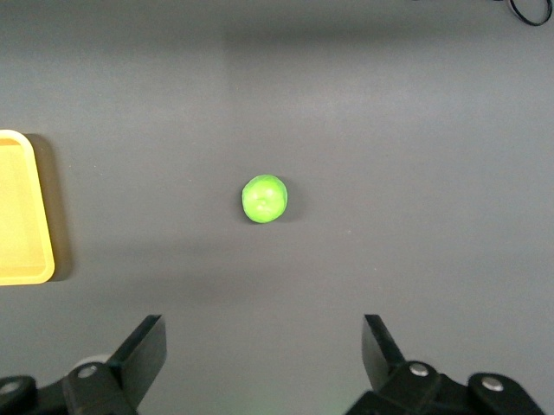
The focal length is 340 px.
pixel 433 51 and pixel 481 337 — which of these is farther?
pixel 481 337

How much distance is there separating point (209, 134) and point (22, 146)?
302 millimetres

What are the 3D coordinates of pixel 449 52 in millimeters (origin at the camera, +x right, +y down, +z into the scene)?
(276, -254, 538)

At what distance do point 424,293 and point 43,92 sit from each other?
74.9 cm

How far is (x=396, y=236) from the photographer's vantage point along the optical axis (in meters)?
0.595

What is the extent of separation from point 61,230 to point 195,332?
304 millimetres

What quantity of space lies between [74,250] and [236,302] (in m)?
0.309

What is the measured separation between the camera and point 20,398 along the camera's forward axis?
95 millimetres

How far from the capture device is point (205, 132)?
22.14 inches

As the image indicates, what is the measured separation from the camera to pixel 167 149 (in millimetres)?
567

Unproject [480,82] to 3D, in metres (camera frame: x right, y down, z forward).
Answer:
(0.332, -0.208, 0.547)

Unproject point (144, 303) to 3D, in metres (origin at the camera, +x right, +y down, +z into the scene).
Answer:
(-0.251, 0.177, 0.620)

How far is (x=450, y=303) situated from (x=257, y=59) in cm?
55.4

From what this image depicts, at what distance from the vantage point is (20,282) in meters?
0.581

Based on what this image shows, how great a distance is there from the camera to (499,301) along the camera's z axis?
24.35 inches

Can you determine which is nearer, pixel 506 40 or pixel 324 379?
pixel 506 40

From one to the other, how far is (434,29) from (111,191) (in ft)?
1.976

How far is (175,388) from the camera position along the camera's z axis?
0.653 metres

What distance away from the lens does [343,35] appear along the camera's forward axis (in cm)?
53.4

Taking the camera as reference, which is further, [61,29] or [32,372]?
[32,372]

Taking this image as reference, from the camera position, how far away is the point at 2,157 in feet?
1.865
